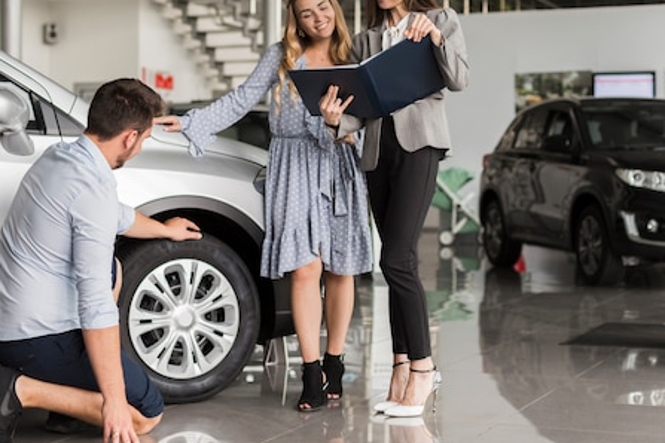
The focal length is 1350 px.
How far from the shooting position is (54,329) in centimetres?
425

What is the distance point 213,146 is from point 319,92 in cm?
75

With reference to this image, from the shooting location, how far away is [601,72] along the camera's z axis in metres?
16.3

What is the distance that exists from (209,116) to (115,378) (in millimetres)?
1343

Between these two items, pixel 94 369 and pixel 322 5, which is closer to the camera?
pixel 94 369

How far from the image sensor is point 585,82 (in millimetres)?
16491

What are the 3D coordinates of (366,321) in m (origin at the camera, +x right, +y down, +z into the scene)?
(0.20, 0.59, 7.99)

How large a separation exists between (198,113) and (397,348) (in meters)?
1.15

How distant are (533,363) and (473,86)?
11.3 metres

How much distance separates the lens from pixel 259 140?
788 centimetres

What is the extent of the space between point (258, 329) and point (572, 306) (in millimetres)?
4143

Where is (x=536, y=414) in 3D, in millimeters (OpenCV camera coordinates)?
(741, 701, 4959)

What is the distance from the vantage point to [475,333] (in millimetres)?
7420

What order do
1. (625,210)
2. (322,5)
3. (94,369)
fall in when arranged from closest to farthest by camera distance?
(94,369)
(322,5)
(625,210)

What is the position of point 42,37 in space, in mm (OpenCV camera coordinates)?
(-3901, -2470, 18106)

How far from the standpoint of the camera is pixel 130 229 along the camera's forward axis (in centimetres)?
470

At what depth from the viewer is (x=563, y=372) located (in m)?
6.02

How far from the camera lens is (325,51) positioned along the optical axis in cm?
509

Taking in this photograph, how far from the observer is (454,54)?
464 cm

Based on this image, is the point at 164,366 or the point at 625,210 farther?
the point at 625,210

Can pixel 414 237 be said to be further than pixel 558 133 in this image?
No

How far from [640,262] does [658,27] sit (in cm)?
544

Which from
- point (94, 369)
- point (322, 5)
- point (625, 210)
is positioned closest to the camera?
point (94, 369)
